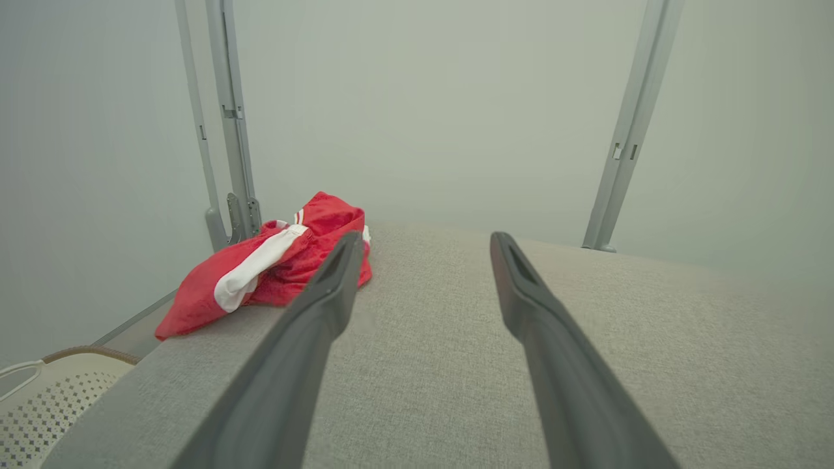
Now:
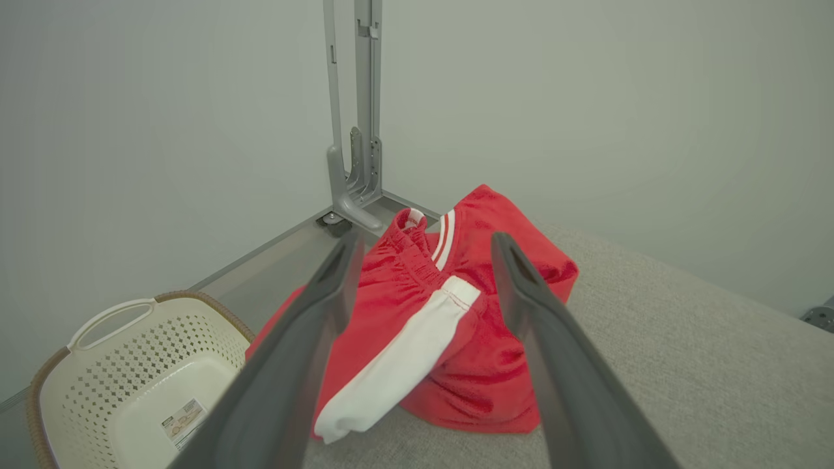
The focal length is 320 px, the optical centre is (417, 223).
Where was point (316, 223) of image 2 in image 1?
hidden
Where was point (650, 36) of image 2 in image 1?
[425, 103]
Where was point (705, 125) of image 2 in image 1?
[471, 151]
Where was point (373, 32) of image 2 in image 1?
[238, 114]
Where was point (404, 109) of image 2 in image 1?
[273, 170]
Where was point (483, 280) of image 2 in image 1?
[312, 230]
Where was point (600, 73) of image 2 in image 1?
[404, 128]
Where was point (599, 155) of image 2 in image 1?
[419, 181]
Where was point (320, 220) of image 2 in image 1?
hidden
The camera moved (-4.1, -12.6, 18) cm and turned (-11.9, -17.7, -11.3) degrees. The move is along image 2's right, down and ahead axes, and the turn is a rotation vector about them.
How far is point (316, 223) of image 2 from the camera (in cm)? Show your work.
In image 1: hidden, so can't triangulate
Depth by eye: about 92.0 cm
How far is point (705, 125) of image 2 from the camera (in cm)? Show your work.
In image 1: (471, 151)
Lens distortion: too large to triangulate
Depth by eye: about 48.8 cm
